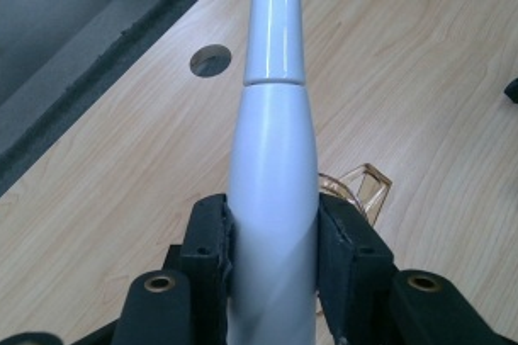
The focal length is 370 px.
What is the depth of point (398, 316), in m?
0.068
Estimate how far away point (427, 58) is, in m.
0.358
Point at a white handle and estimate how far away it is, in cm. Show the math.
Pixel: (272, 170)
Endpoints: (228, 203), (318, 204)
Size in pixels = √((318 − 228)² + (204 − 203)²) = 90 px
True size ≈ 2.4 cm
Depth = focal length × true size ÷ size in pixels = 370 × 2.4 ÷ 90 = 9.9 cm
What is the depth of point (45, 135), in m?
1.246
